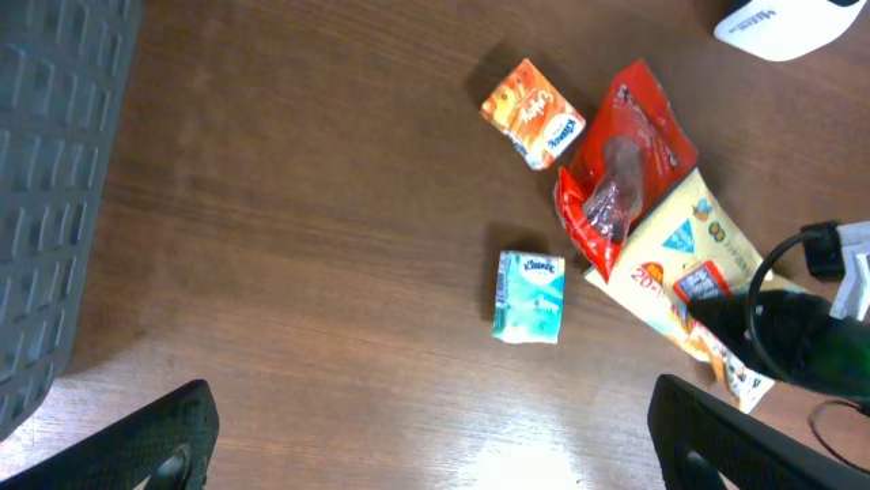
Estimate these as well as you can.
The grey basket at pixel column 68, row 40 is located 282 mm from the end effector's fingertips.
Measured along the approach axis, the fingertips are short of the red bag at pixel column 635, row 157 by 294 mm.
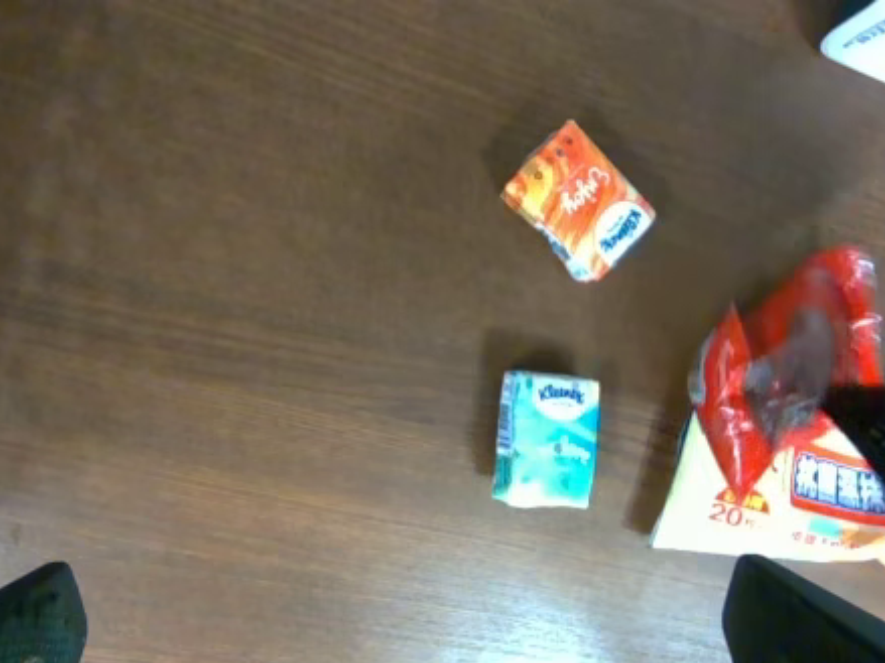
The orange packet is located 303 mm from the end effector's fingertips.
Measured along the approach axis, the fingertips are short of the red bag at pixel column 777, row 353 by 280 mm.
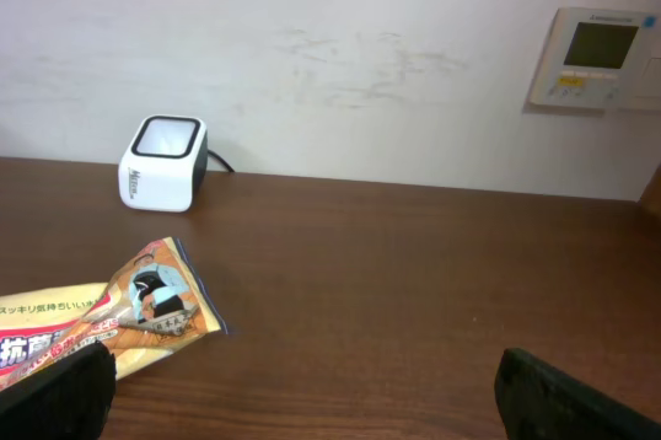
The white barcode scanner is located 445 mm from the end effector's fingertips.
